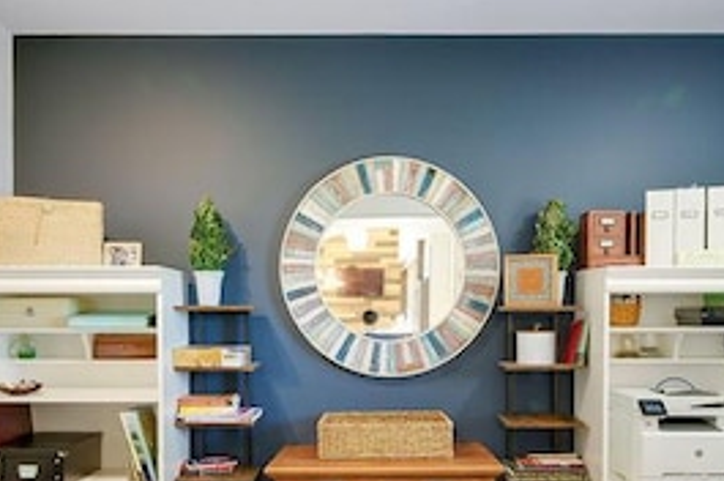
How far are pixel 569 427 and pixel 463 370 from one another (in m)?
0.50

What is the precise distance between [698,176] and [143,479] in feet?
8.63

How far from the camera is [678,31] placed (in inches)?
119

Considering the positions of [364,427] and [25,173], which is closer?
[364,427]

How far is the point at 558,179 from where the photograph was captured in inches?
118

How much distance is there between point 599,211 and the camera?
2.76m

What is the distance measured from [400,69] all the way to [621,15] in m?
0.92

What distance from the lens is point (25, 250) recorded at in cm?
264

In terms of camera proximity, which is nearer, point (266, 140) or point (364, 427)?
point (364, 427)

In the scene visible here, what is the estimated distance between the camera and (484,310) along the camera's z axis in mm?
2877

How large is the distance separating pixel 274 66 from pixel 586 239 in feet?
4.94

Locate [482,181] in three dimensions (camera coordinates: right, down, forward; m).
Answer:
(0.53, -0.24, 2.99)

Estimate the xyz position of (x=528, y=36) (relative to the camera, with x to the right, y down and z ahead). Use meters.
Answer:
(0.73, -0.86, 3.05)

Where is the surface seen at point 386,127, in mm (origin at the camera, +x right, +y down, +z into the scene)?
(113, -472, 3022)

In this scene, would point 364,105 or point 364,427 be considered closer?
point 364,427

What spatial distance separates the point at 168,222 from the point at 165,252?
130mm

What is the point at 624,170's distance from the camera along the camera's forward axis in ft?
9.86

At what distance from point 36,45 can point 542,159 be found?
2.24m

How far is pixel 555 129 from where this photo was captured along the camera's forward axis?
302 cm

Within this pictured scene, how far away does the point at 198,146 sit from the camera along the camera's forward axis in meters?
3.03

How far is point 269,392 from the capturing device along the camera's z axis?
291cm
